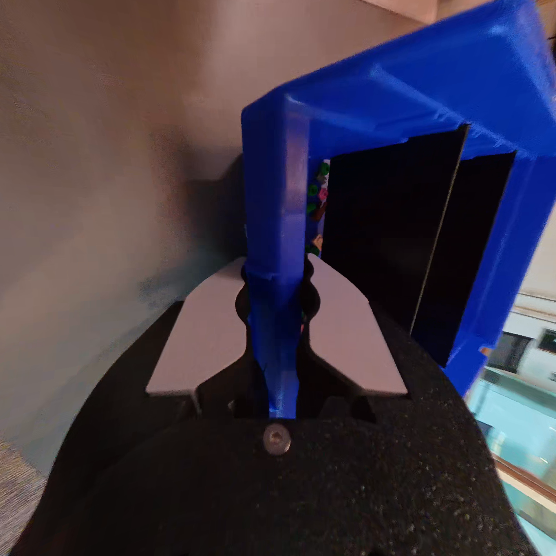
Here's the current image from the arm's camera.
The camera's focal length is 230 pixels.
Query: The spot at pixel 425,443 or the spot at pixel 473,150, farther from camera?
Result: Farther: the spot at pixel 473,150
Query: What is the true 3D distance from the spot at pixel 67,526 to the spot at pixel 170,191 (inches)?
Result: It comes to 4.2 inches.
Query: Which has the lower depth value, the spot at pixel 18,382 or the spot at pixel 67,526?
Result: Pretty sure it's the spot at pixel 67,526.
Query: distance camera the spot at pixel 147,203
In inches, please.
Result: Somewhere near 4.0 inches.
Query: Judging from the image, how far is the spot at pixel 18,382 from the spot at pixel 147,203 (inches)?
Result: Close to 3.3 inches.
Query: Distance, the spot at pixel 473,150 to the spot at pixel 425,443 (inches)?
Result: Estimated: 7.4 inches.
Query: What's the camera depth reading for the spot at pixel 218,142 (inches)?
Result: It's 4.5 inches away.
